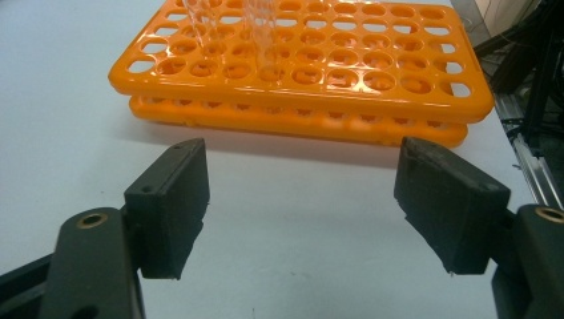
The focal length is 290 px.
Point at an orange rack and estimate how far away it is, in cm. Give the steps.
Position in the image: (373, 80)
Edges: (118, 61), (483, 78)
Apparent size = √((483 - 118)² + (78 - 61)²) = 365 px
Actual size ≈ 23.9 cm
Distance = focal length × actual size / apparent size = 290 × 23.9 / 365 = 19.0 cm
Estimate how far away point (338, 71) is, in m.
0.185
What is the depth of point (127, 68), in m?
0.193
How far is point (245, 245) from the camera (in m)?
0.167
